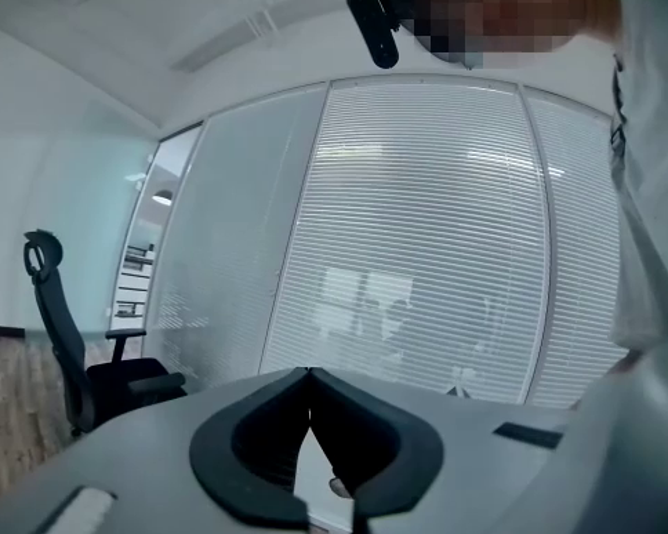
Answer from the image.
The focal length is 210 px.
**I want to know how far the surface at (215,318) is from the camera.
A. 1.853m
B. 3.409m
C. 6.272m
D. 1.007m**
D

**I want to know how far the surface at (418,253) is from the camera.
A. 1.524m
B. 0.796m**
B

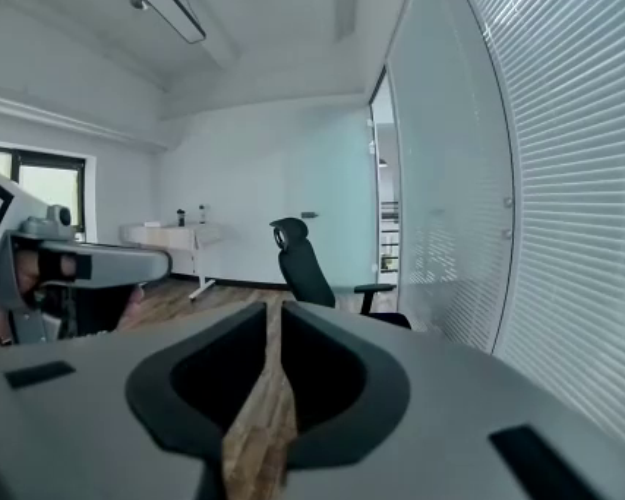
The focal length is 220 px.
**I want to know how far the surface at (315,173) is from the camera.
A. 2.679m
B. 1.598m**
A

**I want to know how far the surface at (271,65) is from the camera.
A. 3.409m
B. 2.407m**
B

